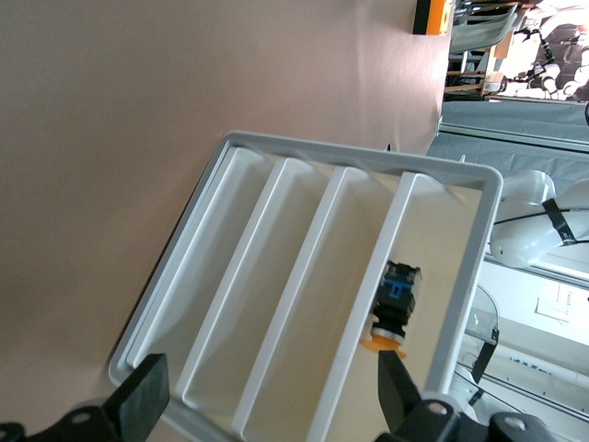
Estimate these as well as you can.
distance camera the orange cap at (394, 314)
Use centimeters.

I'd say 30.9 centimeters.

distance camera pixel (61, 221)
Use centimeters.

I'd say 28.3 centimeters.

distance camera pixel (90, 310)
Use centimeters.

I'd say 32.6 centimeters.

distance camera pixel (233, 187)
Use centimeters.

I'd say 40.8 centimeters.

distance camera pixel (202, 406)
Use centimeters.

I'd say 30.8 centimeters.

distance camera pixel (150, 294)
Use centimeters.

I'd say 36.2 centimeters.

